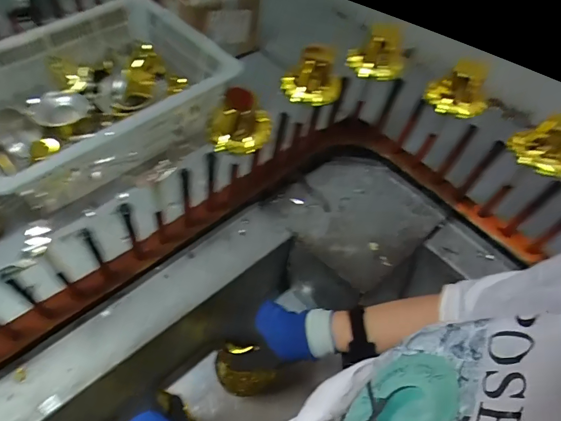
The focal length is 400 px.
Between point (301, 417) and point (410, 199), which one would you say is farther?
point (410, 199)

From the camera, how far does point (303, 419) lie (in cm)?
39.0

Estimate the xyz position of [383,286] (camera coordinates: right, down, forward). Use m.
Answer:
(0.184, 0.138, 0.731)

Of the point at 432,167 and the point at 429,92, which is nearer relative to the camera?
the point at 429,92

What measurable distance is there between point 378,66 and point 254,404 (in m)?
0.67

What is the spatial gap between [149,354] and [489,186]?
0.68 meters

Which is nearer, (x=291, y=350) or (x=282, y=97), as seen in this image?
(x=291, y=350)

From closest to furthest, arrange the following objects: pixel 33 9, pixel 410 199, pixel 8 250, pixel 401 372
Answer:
pixel 401 372 < pixel 8 250 < pixel 410 199 < pixel 33 9

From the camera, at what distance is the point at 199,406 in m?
0.72

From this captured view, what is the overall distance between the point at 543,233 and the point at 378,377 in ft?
1.85

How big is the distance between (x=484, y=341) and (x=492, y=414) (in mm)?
51

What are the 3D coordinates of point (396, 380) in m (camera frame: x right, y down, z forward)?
(0.090, 0.133, 0.315)

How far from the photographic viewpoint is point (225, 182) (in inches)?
31.14

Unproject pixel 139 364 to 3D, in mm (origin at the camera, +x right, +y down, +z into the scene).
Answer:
(-237, 259, 644)

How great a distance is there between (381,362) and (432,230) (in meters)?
0.53

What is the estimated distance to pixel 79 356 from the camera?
0.56 metres

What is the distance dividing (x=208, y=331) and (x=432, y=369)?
386 mm

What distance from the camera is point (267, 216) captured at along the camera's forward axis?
2.559 feet

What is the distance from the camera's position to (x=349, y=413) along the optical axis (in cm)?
32.2

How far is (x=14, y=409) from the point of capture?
518mm

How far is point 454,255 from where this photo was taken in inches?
30.78

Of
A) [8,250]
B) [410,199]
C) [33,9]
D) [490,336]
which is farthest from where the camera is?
[33,9]

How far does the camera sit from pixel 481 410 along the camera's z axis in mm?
253
